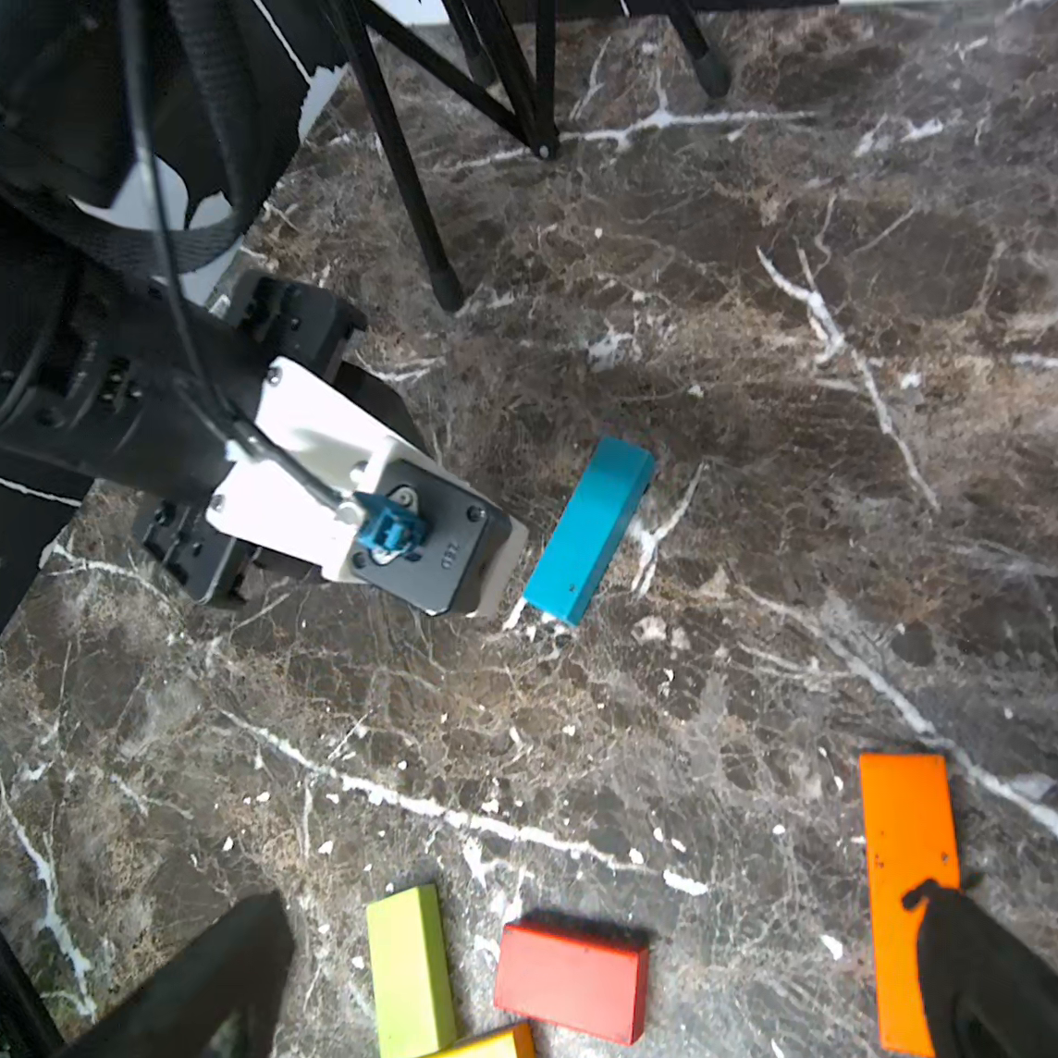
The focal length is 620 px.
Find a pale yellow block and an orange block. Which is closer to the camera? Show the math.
Pale yellow block: pixel (411, 969), depth ≈ 27.2 cm
Orange block: pixel (906, 866), depth ≈ 21.9 cm
Compare the depths: 21.9 < 27.2
Closer to the camera: orange block
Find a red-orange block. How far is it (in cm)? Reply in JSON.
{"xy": [572, 979], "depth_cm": 24.7}
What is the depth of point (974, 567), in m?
0.254
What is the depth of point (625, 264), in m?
0.375
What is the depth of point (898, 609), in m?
0.260
